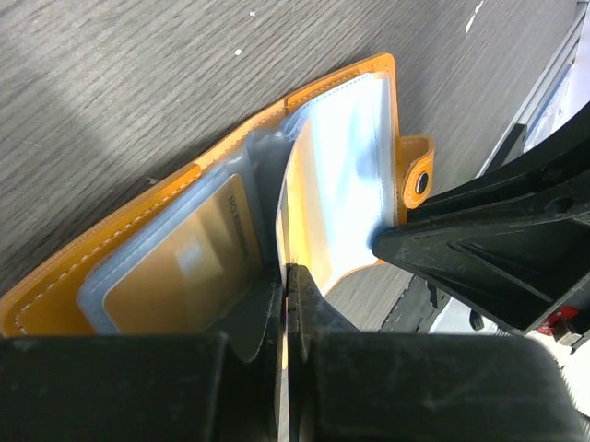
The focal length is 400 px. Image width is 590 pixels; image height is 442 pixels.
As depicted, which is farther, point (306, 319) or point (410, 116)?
point (410, 116)

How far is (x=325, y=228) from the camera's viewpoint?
16.8 cm

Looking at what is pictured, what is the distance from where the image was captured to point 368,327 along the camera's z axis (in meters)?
0.271

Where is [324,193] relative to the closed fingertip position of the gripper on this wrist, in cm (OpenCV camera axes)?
(1.7, -3.0, 1.0)

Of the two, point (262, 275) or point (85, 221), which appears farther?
point (262, 275)

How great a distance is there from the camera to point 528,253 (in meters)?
0.174

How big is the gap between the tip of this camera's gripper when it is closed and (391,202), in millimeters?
68

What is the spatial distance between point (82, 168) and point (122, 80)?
2.3 centimetres

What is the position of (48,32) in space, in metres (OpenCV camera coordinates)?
(-0.050, -0.038, 0.079)

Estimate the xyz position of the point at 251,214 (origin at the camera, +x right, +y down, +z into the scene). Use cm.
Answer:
(-1.4, -0.2, 12.9)

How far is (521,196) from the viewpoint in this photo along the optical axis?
0.551ft

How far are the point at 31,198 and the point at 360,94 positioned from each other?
0.116 meters

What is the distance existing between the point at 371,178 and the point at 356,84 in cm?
4.3

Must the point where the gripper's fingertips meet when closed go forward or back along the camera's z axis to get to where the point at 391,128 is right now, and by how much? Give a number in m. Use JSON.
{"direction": "forward", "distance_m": 0.021}

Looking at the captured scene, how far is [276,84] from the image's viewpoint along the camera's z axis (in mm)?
132

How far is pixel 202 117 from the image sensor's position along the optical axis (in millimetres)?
114

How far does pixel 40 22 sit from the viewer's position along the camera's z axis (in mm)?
77

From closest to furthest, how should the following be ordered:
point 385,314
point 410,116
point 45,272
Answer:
point 45,272, point 410,116, point 385,314

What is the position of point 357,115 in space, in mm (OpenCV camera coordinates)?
(24, -41, 156)

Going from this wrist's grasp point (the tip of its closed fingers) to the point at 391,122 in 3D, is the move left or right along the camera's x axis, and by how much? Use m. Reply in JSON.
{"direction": "right", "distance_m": 0.046}

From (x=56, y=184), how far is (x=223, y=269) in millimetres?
53

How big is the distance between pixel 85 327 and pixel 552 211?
0.537ft

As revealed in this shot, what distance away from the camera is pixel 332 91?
144 mm

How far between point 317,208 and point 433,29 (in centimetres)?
12.1

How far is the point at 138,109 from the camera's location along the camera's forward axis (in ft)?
0.323

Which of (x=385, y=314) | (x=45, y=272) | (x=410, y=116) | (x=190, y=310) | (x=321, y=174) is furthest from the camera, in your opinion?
(x=385, y=314)

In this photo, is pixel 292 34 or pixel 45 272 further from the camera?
pixel 292 34
